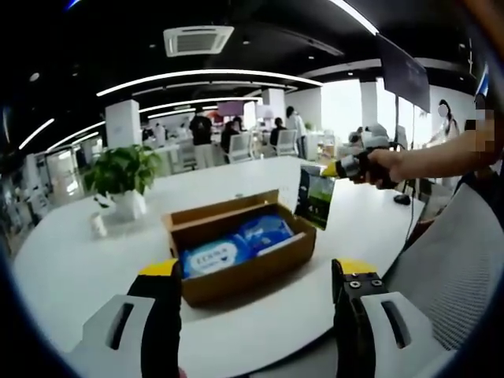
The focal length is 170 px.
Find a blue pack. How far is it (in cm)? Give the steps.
Position in the image: (264, 231)
Opposite edges: (245, 241), (285, 221)
Size in the image = sqrt((285 - 245)^2 + (241 - 221)^2) = 45 px
Physical size: about 10.7 cm
Distance = focal length * physical size / size in the image = 170 * 10.7 / 45 = 40.4 cm
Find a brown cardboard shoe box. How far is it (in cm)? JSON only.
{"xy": [194, 227], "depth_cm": 36.0}
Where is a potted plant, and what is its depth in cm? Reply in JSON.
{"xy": [121, 175], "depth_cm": 44.4}
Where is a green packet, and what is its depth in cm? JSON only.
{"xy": [316, 189], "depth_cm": 38.2}
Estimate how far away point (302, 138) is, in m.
3.665
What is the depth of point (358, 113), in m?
4.052
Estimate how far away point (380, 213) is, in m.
0.489
